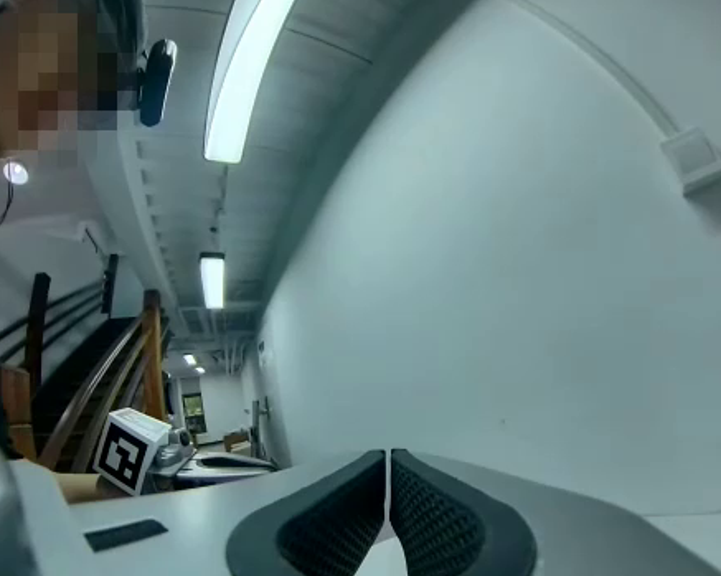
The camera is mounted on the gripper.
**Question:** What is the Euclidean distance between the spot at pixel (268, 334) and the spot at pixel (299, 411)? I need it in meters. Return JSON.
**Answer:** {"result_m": 1.15}

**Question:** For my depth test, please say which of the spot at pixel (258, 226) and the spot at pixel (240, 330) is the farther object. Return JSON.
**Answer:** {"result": "spot at pixel (240, 330)"}

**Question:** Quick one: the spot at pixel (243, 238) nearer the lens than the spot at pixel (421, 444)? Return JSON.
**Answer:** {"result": false}

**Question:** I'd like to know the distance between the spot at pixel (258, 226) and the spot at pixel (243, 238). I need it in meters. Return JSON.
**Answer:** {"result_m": 0.22}

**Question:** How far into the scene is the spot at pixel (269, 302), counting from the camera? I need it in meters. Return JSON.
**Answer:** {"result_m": 2.58}

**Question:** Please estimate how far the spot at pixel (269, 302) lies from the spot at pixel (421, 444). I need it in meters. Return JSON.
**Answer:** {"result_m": 2.25}

